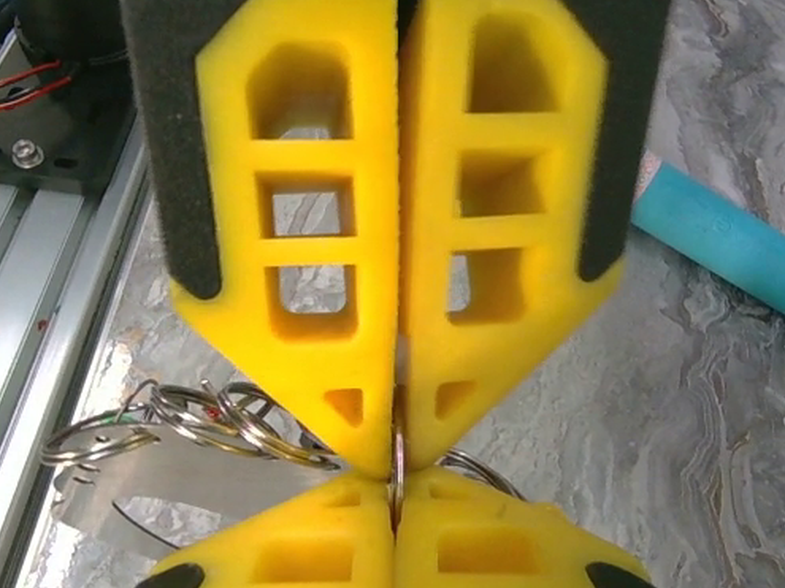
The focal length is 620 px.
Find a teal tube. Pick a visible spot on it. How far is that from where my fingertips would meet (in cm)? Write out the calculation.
Where the fingertips would meet: at (394, 496), depth: about 9.3 cm
Teal tube: at (676, 210), depth: about 29.9 cm
Ahead = object depth - fingertip depth = 29.9 - 9.3 = 20.6 cm
Right of the fingertips: about 13.9 cm
Down from the fingertips: about -6.1 cm
Total distance = sqrt(ahead^2 + right^2 + down^2) = sqrt(20.6^2 + 13.9^2 + (-6.1)^2) = 25.6 cm
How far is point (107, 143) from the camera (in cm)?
29.8
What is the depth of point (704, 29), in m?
0.441
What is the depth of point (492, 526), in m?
0.071
